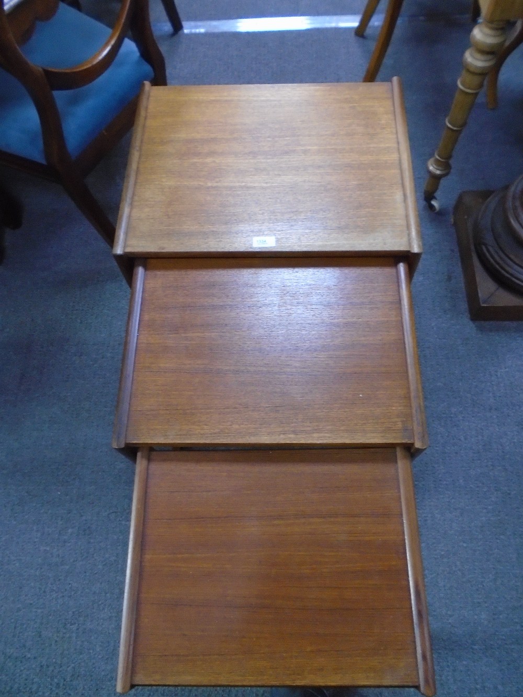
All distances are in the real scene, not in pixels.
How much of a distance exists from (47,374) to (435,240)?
118 cm

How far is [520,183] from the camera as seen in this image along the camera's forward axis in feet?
4.09

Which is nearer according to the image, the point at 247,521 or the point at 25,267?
the point at 247,521

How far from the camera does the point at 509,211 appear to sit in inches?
48.7

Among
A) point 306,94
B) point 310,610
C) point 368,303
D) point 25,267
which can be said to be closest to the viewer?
point 310,610

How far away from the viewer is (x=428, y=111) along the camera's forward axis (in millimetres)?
1648

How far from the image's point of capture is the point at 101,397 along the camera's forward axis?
1.32 metres

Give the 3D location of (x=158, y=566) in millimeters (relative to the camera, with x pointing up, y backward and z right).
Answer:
(-365, -819, -172)

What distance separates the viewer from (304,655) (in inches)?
30.0

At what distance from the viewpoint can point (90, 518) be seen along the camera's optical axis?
1.20 meters

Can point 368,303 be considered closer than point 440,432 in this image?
Yes

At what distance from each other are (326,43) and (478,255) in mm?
1050

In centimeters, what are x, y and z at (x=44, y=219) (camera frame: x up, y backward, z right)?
(41, -156, -69)

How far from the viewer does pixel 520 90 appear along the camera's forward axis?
167cm

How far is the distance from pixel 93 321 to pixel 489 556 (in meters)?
1.18

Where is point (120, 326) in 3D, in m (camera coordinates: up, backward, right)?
(0.06, -1.39, -0.40)

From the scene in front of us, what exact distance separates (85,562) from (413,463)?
2.71 feet

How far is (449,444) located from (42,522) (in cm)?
103

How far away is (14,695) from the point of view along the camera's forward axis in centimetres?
107

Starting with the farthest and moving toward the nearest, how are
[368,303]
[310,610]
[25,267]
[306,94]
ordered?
[25,267] → [306,94] → [368,303] → [310,610]

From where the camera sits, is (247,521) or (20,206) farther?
(20,206)

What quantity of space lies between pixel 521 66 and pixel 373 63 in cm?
57

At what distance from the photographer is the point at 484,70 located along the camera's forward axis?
108 centimetres
